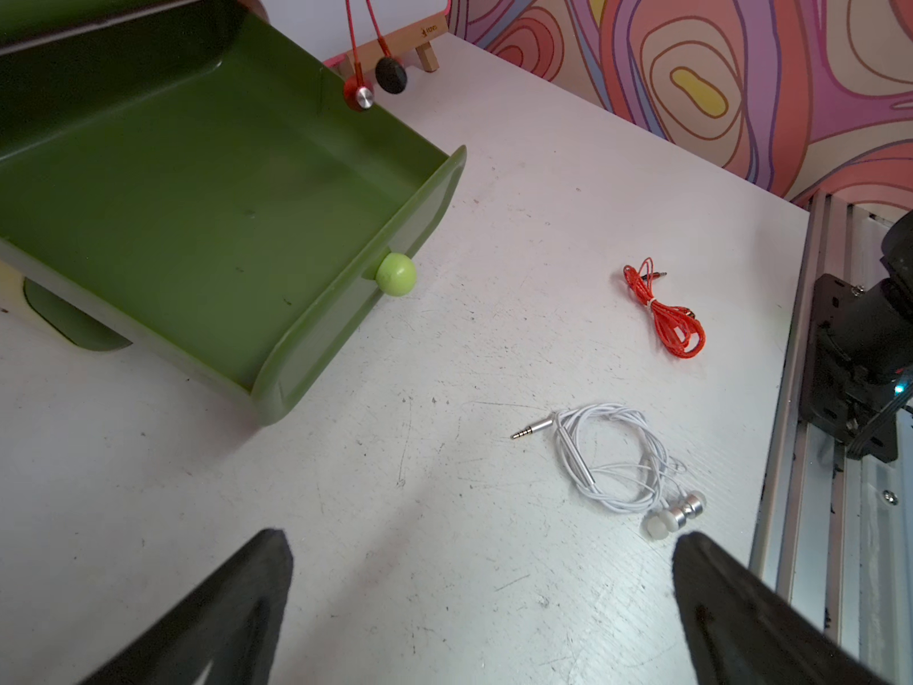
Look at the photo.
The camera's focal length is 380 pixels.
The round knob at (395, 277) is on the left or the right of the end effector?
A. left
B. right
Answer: A.
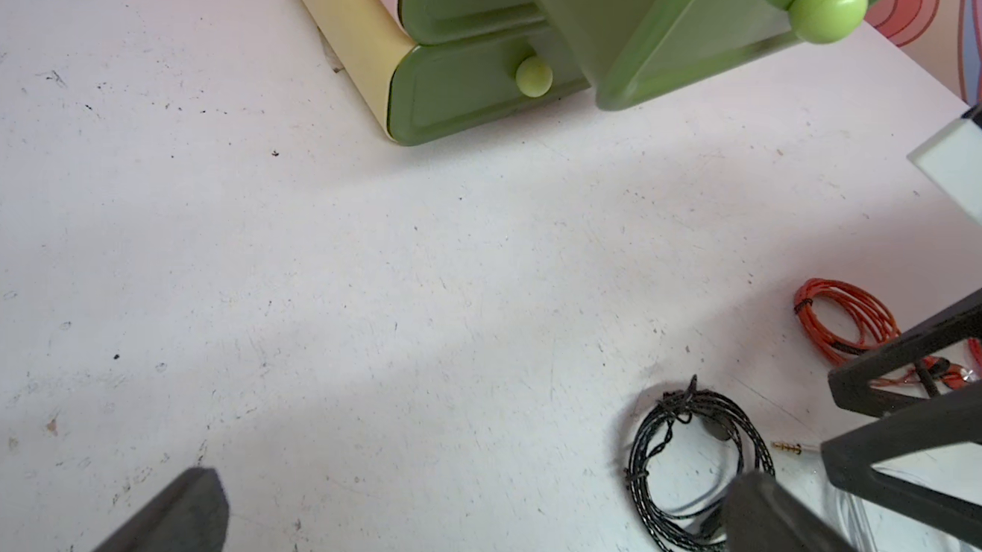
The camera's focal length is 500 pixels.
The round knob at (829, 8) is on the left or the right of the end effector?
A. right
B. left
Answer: A.
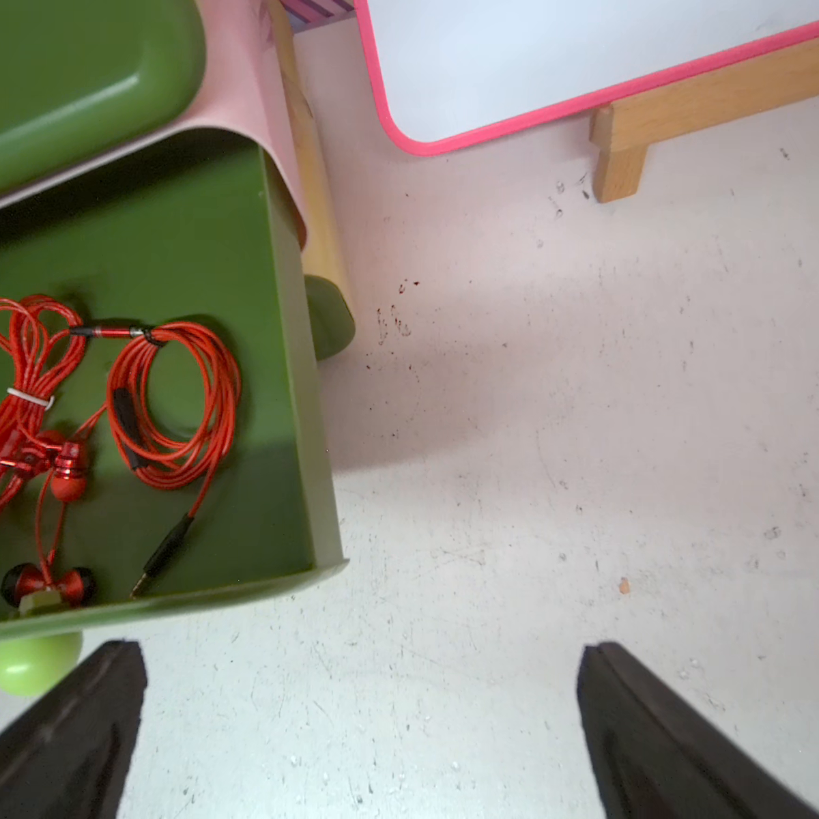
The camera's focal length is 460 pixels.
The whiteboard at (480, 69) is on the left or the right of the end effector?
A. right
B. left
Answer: A.
